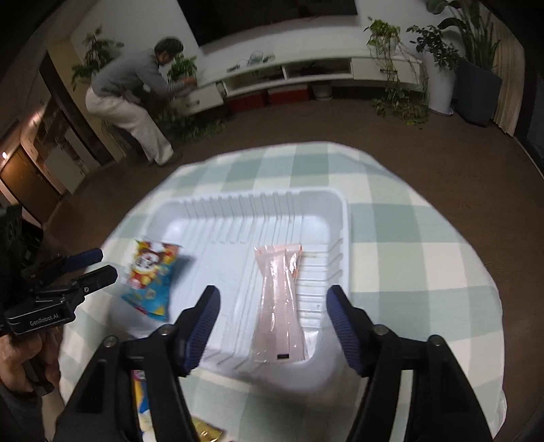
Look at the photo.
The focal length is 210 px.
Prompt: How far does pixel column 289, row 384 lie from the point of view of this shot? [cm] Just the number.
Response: 14.6

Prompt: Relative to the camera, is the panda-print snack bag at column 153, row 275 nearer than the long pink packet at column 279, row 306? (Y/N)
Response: N

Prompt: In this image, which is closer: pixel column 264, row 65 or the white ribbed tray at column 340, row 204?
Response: white ribbed tray at column 340, row 204

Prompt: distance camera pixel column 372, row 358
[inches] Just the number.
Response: 2.4

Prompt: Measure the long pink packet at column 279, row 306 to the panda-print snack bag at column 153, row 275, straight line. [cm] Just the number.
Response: 14.6

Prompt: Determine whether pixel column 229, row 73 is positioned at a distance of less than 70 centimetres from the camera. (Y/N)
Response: N

